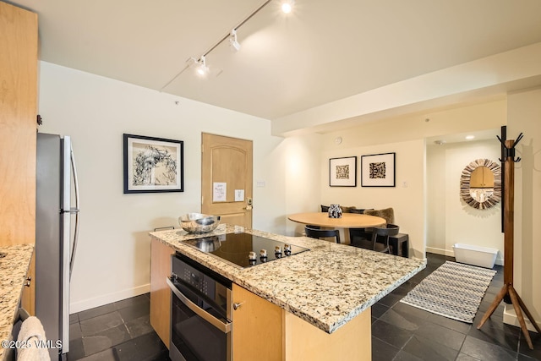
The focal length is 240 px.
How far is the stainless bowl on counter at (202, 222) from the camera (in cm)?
197.2
